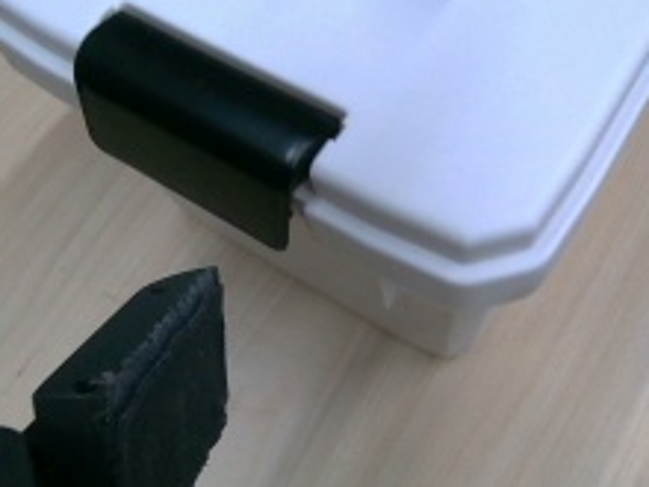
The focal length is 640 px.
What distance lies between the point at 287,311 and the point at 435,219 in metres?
0.157

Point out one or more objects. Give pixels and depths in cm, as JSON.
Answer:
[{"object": "white box", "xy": [479, 87], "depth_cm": 14.8}]

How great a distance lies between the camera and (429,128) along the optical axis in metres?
0.145

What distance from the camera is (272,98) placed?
152mm

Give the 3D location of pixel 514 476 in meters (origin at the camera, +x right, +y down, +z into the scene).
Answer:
(0.076, 0.093, 0.244)

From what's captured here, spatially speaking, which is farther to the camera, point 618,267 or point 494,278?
point 618,267

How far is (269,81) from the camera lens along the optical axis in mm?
156

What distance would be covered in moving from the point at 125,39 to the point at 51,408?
11.8 cm

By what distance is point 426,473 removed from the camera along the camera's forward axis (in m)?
0.249

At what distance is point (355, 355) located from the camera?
0.272 m

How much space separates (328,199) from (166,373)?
0.078m

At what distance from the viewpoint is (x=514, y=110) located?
0.144 meters

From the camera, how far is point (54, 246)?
314 millimetres

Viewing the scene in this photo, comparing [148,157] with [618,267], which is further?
[618,267]

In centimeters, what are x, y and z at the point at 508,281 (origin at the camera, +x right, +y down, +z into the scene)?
(4.1, 0.8, 13.8)

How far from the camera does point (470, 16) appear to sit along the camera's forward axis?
156mm

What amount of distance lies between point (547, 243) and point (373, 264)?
1.59 inches

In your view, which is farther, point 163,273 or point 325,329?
point 163,273
